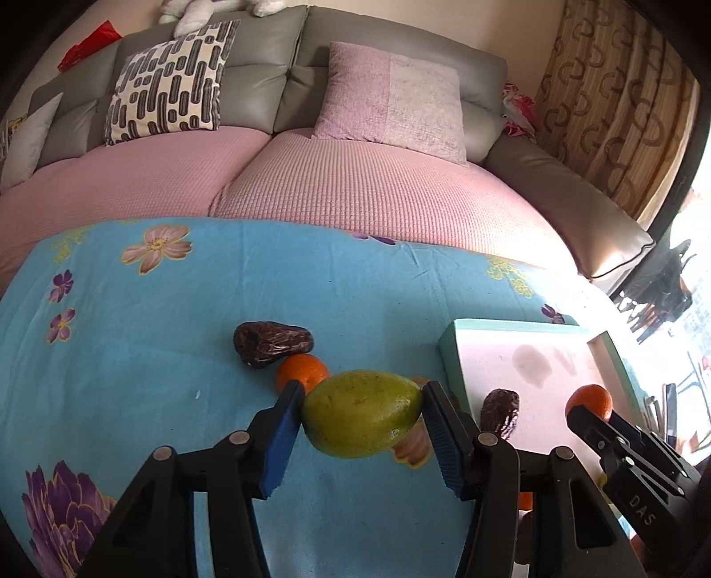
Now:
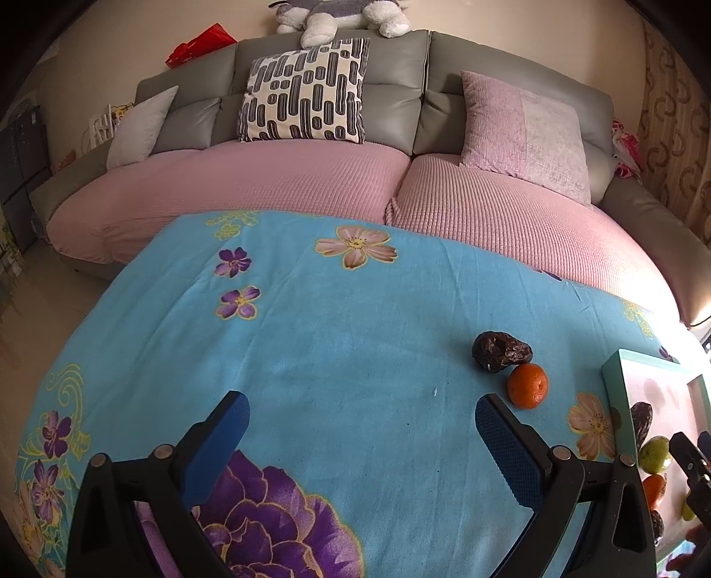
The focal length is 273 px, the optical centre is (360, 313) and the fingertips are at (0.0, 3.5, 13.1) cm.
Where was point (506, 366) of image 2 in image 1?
[269, 361]
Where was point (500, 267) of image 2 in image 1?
[306, 241]
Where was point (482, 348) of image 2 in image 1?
[237, 343]
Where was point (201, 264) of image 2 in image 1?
[41, 292]
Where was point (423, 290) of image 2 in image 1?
[206, 283]
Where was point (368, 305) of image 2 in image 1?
[150, 310]
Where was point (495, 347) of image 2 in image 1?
[248, 341]
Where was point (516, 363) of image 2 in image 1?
[282, 355]
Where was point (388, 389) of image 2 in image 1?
[155, 396]
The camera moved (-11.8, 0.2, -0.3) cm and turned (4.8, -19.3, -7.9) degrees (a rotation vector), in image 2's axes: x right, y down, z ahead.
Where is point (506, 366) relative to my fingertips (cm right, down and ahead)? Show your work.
Match in image 1: (269, 361)
Lens distortion: too large to triangulate
Depth by eye ≈ 18.7 cm
Right of the camera ≈ 11.3 cm
Down from the camera ≈ 4.1 cm
Offset = (right, down, depth) − fingertips = (11.3, 4.1, 18.7) − (0.0, 3.5, 13.1) = (11.3, 0.6, 5.6) cm
Between the fingers? no
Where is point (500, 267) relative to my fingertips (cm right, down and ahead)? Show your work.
Match in image 1: (306, 241)
Lens distortion: too large to triangulate
Depth by eye ≈ 29.2 cm
Right of the camera ≈ 16.7 cm
Down from the camera ≈ -5.5 cm
Offset = (right, down, depth) − fingertips = (16.7, -5.5, 29.2) − (0.0, 3.5, 13.1) = (16.7, -9.0, 16.1) cm
Between the fingers? no
